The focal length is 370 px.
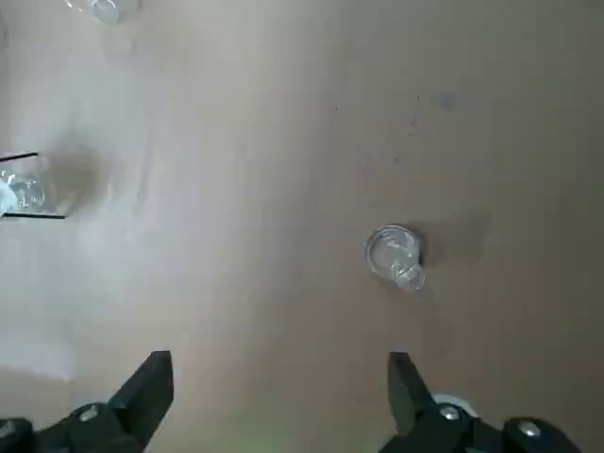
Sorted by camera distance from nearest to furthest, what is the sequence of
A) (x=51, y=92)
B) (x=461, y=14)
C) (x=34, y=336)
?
1. (x=461, y=14)
2. (x=51, y=92)
3. (x=34, y=336)

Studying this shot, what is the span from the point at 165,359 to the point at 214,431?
62.0cm

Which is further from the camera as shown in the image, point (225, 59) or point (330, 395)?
point (330, 395)

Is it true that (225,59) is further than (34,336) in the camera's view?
No

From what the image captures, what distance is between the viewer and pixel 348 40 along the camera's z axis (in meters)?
0.54

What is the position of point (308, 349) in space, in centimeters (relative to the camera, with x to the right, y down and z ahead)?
(0.8, 20.6, 61.8)

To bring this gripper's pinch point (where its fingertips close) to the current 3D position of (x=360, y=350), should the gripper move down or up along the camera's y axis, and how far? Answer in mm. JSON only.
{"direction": "down", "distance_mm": 151}

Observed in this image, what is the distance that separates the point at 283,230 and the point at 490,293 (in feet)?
1.14

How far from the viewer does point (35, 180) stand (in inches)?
23.66

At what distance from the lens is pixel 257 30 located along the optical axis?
54.8 cm

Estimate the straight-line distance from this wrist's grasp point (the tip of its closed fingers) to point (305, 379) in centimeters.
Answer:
51.4

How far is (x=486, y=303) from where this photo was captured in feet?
1.93

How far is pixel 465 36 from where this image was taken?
0.53 meters

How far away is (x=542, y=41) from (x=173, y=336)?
2.423 feet

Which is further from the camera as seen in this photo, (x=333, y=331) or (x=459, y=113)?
(x=333, y=331)

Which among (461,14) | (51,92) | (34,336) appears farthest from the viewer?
(34,336)

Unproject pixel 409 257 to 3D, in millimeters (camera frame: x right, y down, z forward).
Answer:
(166, 46, 573)

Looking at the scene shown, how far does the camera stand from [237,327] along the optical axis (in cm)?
61.9

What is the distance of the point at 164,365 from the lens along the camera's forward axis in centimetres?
13.0

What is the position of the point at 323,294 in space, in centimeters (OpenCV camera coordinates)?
(3.3, 11.0, 60.2)

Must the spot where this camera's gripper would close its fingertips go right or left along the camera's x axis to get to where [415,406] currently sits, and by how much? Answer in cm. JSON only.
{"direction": "right", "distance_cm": 4.1}

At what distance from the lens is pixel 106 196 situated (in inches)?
23.60

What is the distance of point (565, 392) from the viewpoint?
1.971 feet

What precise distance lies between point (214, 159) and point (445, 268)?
408mm

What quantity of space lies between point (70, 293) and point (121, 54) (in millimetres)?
409

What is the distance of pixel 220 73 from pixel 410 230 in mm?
383

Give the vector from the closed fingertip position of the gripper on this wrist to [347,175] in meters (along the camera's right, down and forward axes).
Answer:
(0.078, -0.137, 0.415)
